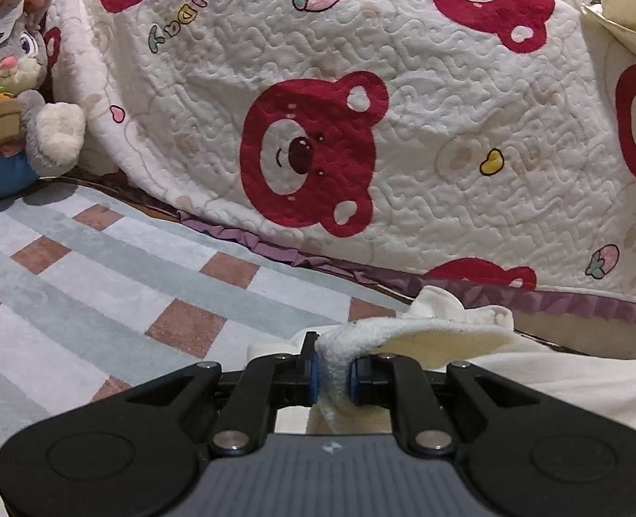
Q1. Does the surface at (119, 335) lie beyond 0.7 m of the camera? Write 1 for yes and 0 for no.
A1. 0

